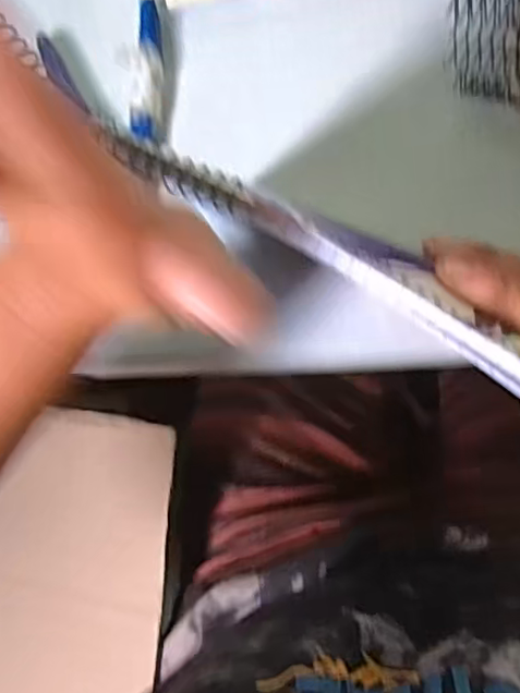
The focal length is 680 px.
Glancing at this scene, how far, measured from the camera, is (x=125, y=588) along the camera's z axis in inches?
18.79

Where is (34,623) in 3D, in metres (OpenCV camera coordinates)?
(-0.156, 0.197, 0.509)

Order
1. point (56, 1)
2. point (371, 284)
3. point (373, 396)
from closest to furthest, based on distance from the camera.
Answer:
point (371, 284) → point (56, 1) → point (373, 396)

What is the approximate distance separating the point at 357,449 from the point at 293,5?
11.52 inches

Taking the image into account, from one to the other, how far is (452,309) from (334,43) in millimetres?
215

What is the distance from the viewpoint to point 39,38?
39.9cm

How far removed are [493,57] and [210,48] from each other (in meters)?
0.15

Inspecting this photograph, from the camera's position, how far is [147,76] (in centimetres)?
38.1

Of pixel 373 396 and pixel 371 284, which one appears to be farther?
pixel 373 396

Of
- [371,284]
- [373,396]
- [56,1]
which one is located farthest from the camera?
[373,396]

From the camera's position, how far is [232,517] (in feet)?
1.58

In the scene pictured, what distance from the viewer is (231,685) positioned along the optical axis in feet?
0.84

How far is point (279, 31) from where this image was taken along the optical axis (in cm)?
37.0

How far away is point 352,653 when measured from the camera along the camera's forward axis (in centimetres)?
26.8

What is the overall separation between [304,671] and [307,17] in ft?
1.05

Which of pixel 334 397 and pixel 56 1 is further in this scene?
pixel 334 397

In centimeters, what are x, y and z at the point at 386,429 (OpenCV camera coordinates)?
(9.5, 6.1, 49.3)

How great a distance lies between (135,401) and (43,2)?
47.9 centimetres

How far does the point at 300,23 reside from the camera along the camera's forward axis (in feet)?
1.21

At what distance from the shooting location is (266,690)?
0.25 meters

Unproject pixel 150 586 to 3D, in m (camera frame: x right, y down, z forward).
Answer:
(-0.070, 0.161, 0.470)

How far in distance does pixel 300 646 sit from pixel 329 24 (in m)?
0.31
